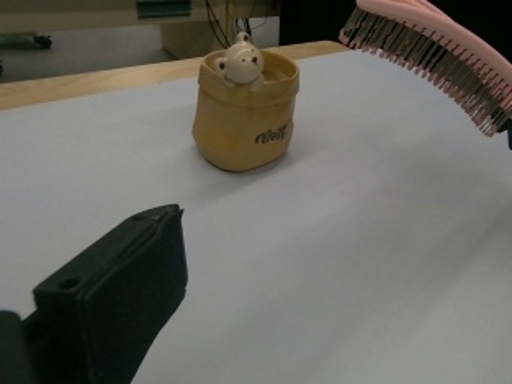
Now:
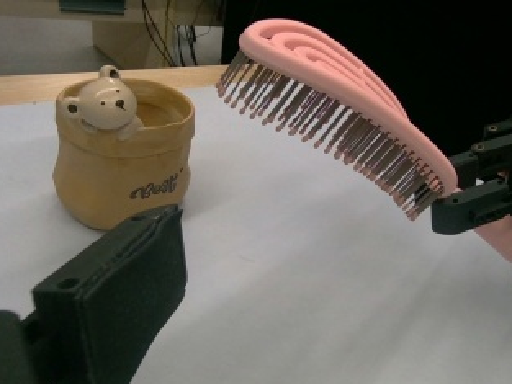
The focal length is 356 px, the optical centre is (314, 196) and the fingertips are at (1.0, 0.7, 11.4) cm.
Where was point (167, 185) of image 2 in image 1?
[280, 133]
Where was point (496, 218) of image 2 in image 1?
out of view
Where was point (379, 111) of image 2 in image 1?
[472, 41]
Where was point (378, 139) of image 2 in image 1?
[468, 68]
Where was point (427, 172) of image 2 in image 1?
[507, 92]
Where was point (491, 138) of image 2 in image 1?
out of view
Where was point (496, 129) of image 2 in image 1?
out of view
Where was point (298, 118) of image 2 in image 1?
[407, 52]
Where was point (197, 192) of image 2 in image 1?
[297, 143]
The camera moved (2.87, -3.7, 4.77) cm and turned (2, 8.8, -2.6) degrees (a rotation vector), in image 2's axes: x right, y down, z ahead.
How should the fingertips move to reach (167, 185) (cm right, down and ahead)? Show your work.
In image 1: (280, 133)
Lens distortion: small
With the camera's turn undone = (280, 133) rotated by (-2, -8.8, 2.6) degrees = (227, 142)
Disparity in x = 227 - 167 = 60 px
Pixels from centre = 227 - 314 = -87 px
Depth = (focal length * move right - pixels from centre * move ahead) / disparity = (356 * 2.87 - (-87) * 4.77) / 60 = (1021.72 - (-414.99)) / 60 = 1436.71 / 60 = 23.9 cm
Right of the camera = (x - centre x) * depth / focal length = (167 - 314) * 23.9 / 356 = -9.9 cm
Down from the camera = (y - centre y) * depth / focal length = (185 - 196) * 23.9 / 356 = -0.7 cm
From the fingertips = (right, down, depth) - fingertips = (-9.9, -0.7, 23.9) - (1.0, 0.7, 11.4) = (-10.9, -1.4, 12.5) cm
Between the fingers? no
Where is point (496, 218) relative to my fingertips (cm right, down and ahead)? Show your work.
In image 1: out of view, so can't triangulate
Estimated depth ~ 18.7 cm
Right of the camera = (x - centre x) * depth / focal length = (496 - 314) * 18.7 / 356 = 9.6 cm
Down from the camera = (y - centre y) * depth / focal length = (218 - 196) * 18.7 / 356 = 1.2 cm
From the fingertips = (right, down, depth) - fingertips = (9.6, 1.2, 18.7) - (1.0, 0.7, 11.4) = (8.6, 0.5, 7.3) cm
Between the fingers? no
